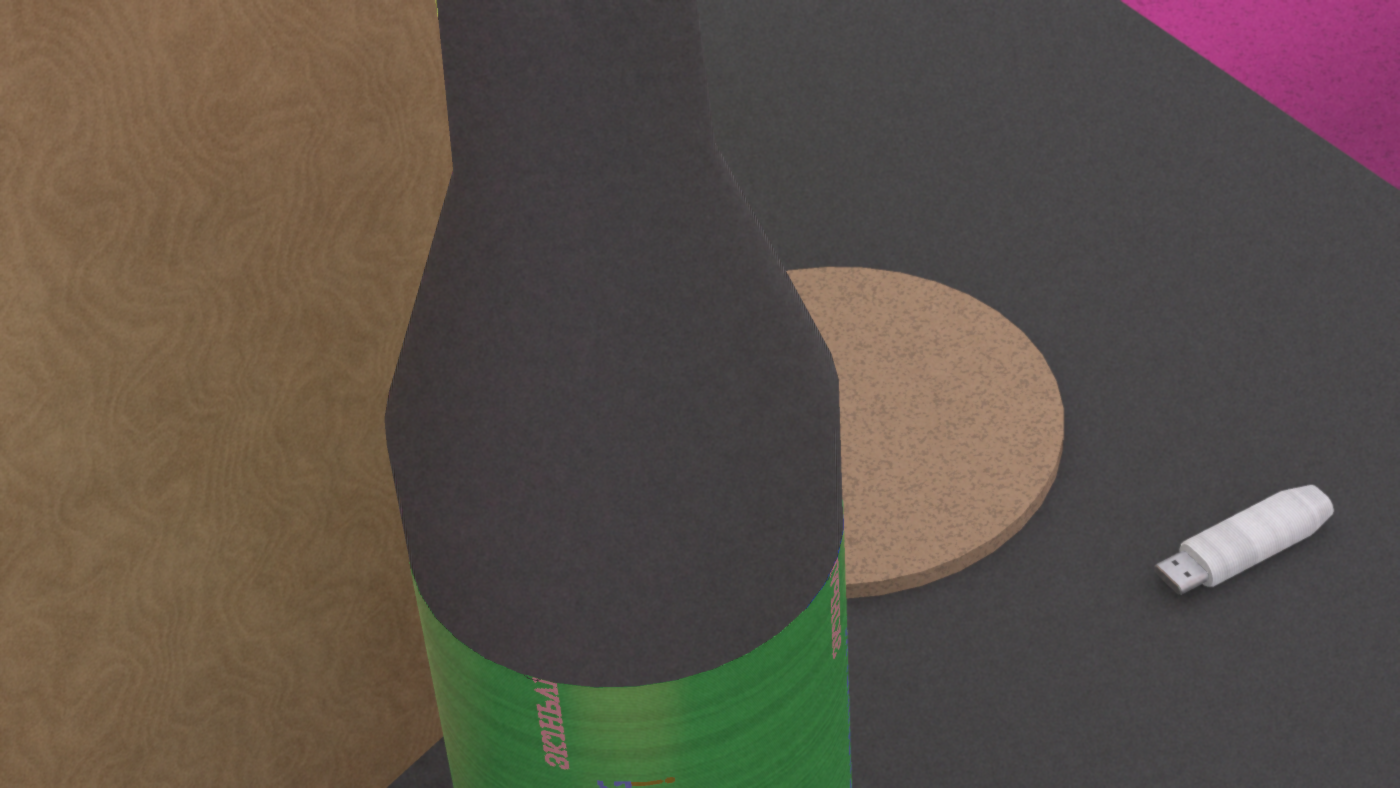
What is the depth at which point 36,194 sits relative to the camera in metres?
0.341

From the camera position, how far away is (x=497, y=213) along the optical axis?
0.985ft

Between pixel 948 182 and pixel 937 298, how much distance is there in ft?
0.149

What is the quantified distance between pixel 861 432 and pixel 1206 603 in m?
0.079

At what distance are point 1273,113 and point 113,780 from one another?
0.324 m

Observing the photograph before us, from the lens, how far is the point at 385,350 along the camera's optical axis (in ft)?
1.361

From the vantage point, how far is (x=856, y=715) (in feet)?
1.555

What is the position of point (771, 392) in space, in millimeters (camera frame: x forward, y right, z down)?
(318, 9, 0)

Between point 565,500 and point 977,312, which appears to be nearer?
point 565,500

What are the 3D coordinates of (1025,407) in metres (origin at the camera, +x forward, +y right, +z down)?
(0.526, 0.067, 0.003)

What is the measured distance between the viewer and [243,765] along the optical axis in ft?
1.413

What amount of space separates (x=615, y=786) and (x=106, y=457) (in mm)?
91

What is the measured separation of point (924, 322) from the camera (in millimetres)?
547

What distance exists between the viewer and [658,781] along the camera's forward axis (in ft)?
1.131

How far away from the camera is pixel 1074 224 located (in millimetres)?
574

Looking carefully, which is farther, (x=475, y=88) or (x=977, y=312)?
(x=977, y=312)
